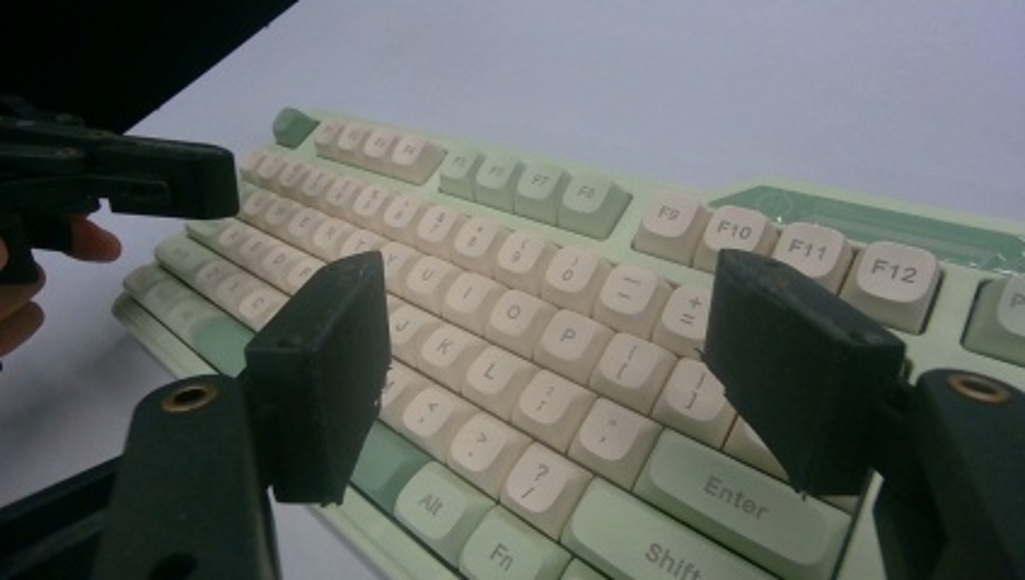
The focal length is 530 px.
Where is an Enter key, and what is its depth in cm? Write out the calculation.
Position in the image: (731, 494)
Edge pixels: (725, 545), (758, 475)
Apparent span = √((758 − 725)² + (545 − 475)²) = 77 px
True span ≈ 1.6 cm
Distance from the camera = focal length × true span ÷ apparent span = 530 × 1.6 ÷ 77 = 11.0 cm
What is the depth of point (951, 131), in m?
0.188
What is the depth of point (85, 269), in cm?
31.2
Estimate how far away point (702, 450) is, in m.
0.120
